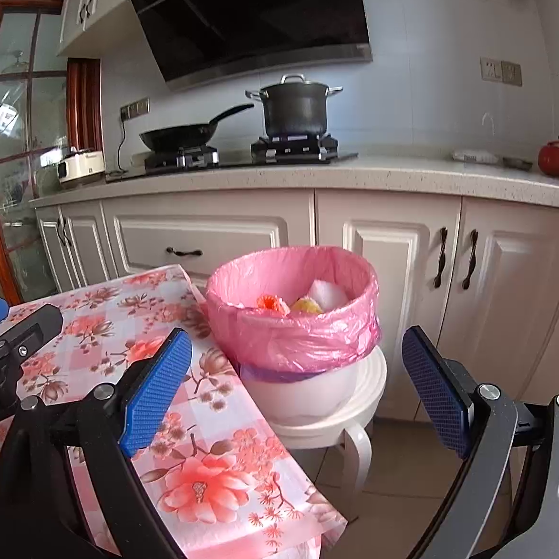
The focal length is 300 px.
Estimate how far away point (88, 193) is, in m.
0.808
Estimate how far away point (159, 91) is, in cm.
122.9
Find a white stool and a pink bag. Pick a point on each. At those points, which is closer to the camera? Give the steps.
White stool: at (344, 426), depth ≈ 41.7 cm
Pink bag: at (301, 344), depth ≈ 31.7 cm
Depths: 31.7 < 41.7
Closer to the camera: pink bag
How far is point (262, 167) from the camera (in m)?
0.606
